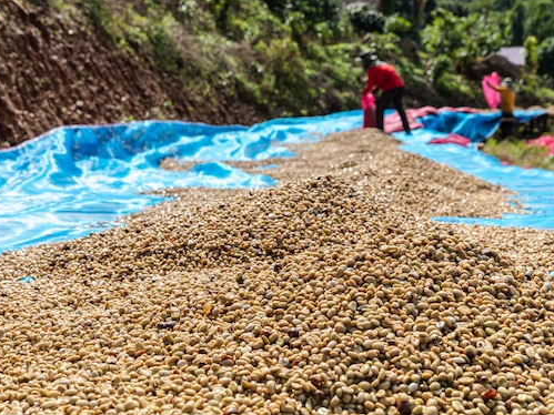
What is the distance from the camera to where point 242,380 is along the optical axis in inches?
79.9

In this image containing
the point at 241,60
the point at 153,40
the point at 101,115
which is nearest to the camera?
the point at 101,115

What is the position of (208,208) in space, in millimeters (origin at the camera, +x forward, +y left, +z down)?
(3824, 455, 4)

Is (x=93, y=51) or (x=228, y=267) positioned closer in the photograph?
(x=228, y=267)

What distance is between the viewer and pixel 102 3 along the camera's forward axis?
944 cm

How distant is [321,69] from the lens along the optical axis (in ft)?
45.6

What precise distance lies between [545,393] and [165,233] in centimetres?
225

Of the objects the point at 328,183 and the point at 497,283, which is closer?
the point at 497,283

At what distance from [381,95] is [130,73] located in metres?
3.90

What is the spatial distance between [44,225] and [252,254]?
80.0 inches

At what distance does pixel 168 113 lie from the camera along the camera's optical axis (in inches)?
364

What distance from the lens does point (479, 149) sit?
8.83 meters

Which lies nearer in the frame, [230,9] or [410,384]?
[410,384]

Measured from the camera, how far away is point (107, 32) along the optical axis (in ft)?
29.9

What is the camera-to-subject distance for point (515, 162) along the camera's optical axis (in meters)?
7.70

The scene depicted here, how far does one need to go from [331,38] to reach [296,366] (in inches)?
589

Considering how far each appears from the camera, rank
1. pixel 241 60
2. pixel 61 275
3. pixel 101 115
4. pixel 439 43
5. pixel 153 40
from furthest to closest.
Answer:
pixel 439 43
pixel 241 60
pixel 153 40
pixel 101 115
pixel 61 275

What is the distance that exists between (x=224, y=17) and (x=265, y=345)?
38.5ft

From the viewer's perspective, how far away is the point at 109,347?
233cm

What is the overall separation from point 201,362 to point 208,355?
6 centimetres

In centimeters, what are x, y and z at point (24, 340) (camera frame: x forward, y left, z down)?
(242, 106, 56)

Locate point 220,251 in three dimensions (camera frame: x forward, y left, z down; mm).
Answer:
(3222, 315, 244)

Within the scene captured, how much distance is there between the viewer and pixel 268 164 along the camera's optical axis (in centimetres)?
715
